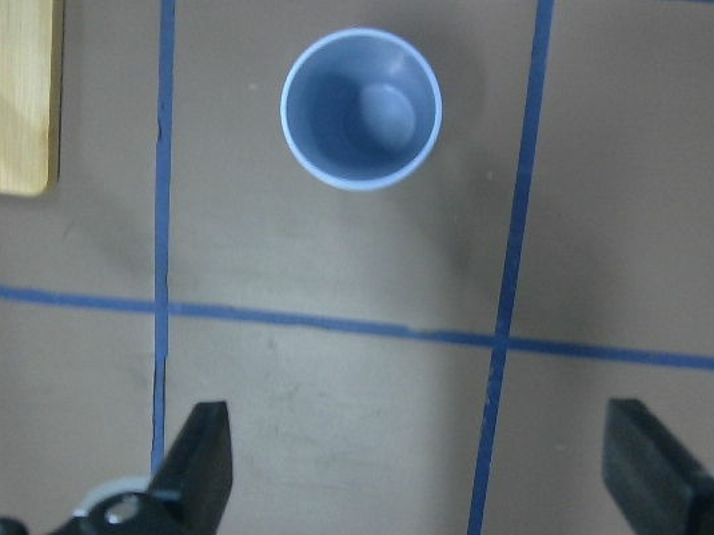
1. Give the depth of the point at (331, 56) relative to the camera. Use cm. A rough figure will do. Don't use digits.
Thirty-four centimetres
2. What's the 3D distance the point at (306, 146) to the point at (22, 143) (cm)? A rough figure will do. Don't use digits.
Twenty-two centimetres
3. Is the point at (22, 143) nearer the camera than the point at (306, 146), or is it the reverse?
The point at (306, 146)
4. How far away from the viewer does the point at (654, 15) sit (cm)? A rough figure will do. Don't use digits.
Thirty-seven centimetres
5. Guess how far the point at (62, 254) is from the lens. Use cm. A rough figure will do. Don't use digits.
Forty-five centimetres
